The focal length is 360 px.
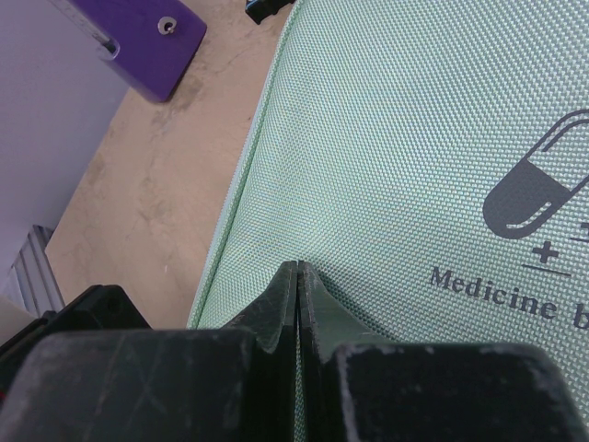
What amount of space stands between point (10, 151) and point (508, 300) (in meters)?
0.63

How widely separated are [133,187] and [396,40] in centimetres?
36.6

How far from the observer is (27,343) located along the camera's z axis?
0.16 metres

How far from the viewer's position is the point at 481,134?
106 millimetres

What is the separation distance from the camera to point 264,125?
0.16 m

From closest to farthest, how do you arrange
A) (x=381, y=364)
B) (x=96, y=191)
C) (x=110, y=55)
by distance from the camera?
(x=381, y=364), (x=110, y=55), (x=96, y=191)

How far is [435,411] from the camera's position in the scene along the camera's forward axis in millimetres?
29

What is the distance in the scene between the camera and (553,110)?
96 millimetres

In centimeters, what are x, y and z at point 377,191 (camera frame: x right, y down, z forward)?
(2.5, -1.2, 12.2)

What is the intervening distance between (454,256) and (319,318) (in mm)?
46

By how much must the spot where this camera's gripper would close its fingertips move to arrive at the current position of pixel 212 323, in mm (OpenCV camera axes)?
(-37, 24, 6)

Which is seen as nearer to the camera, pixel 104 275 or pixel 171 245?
pixel 171 245

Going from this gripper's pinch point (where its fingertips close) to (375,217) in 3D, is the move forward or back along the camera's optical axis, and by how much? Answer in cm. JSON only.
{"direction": "back", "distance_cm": 2.8}

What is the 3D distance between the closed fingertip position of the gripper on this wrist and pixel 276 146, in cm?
5.3

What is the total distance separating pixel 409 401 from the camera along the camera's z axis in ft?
0.10

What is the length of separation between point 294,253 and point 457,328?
0.06 metres

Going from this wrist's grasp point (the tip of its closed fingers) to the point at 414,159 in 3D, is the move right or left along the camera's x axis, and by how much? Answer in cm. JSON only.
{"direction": "right", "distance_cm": 3.8}

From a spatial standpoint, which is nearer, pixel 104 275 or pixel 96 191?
pixel 104 275

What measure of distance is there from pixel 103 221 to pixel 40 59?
24.0 cm

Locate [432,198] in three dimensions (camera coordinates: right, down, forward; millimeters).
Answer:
(40, -9, 111)

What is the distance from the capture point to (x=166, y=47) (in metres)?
0.39

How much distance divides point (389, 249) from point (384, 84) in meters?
0.06

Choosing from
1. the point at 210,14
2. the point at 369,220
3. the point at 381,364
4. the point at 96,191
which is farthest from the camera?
the point at 96,191

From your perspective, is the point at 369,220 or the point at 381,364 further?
the point at 369,220

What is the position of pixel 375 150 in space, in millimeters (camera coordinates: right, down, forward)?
(26, -26, 125)

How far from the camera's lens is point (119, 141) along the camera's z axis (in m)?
0.47

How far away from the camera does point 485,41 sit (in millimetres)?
112
